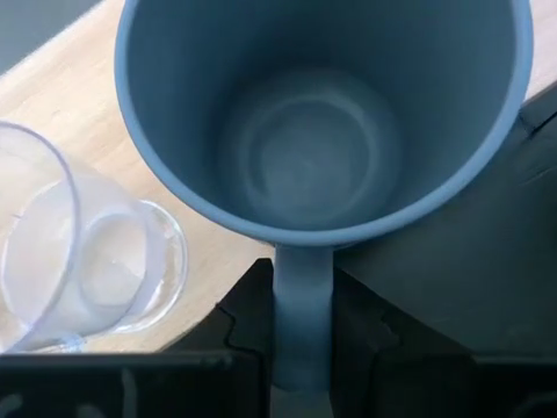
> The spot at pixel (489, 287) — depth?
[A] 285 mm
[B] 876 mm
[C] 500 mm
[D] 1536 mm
[A]
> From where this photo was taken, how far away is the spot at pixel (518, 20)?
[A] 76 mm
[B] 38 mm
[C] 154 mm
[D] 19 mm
[A]
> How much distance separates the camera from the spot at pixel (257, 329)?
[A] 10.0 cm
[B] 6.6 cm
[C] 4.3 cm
[B]
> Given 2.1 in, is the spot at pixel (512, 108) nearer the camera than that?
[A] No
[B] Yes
[A]
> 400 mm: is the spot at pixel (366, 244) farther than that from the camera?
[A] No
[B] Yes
[A]
